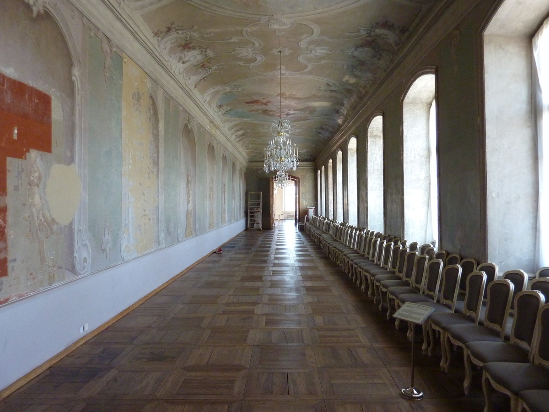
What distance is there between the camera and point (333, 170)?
17203 mm

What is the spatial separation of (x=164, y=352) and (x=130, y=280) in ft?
6.99

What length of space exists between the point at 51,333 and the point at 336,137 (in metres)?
13.7

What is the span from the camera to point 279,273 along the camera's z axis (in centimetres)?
879

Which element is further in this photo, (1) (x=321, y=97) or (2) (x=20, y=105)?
(1) (x=321, y=97)

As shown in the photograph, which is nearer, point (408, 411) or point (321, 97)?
point (408, 411)

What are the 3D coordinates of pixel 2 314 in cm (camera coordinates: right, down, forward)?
(-240, 96, 314)

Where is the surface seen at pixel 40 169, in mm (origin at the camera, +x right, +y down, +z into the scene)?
(-2440, -379, 3699)

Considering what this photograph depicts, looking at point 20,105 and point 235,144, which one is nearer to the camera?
point 20,105

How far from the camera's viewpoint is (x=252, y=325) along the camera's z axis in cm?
498

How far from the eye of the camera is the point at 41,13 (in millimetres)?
3777

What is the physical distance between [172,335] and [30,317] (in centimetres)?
165

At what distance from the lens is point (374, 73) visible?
352 inches

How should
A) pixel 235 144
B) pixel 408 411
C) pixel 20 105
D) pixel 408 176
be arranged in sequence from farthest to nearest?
1. pixel 235 144
2. pixel 408 176
3. pixel 20 105
4. pixel 408 411

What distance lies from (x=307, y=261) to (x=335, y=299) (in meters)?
4.48

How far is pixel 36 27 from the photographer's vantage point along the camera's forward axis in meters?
3.69

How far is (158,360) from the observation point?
151 inches

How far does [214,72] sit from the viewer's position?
30.5 ft

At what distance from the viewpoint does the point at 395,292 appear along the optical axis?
16.3ft

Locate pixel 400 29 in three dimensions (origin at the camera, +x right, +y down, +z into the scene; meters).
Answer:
(2.39, -3.36, 6.75)

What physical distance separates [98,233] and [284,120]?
437 inches

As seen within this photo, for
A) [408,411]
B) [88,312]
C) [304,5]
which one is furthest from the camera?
[304,5]

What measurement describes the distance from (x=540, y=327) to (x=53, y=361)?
450cm
